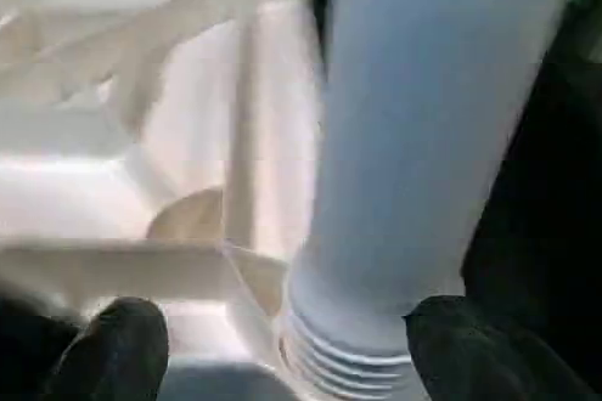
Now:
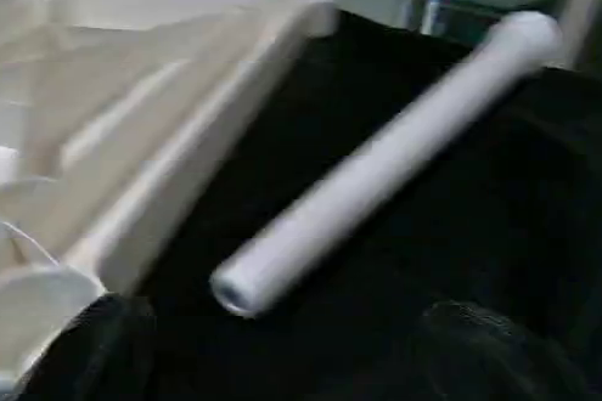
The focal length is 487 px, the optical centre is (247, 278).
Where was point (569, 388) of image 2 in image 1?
on the gripper
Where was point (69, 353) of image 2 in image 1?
on the gripper
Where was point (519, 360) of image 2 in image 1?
on the gripper
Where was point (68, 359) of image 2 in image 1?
on the gripper
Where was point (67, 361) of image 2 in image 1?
on the gripper
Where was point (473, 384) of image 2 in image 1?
on the gripper
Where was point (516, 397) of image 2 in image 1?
on the gripper
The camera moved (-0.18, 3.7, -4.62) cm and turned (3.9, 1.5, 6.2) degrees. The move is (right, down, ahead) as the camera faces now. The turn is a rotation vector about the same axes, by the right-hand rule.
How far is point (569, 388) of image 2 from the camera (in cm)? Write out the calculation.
Same point in image 1: it moves with the camera, so can't triangulate
Depth ≈ 6.6 cm
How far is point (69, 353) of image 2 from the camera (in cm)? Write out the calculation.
Same point in image 1: it moves with the camera, so can't triangulate
Depth ≈ 7.2 cm
